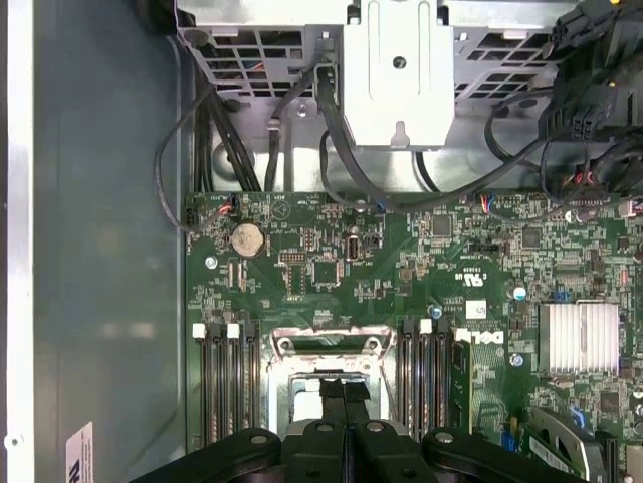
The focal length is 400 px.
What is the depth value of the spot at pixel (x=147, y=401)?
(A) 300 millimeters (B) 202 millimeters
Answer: B
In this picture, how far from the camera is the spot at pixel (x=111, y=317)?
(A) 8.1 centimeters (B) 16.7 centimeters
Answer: B
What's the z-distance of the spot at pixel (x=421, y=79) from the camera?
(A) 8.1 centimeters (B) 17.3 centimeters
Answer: B
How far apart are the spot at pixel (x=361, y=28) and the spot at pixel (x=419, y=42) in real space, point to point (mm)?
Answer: 26 millimeters
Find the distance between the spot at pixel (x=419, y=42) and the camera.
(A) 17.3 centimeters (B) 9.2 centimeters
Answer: A
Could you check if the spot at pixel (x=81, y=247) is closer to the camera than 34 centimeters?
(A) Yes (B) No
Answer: A
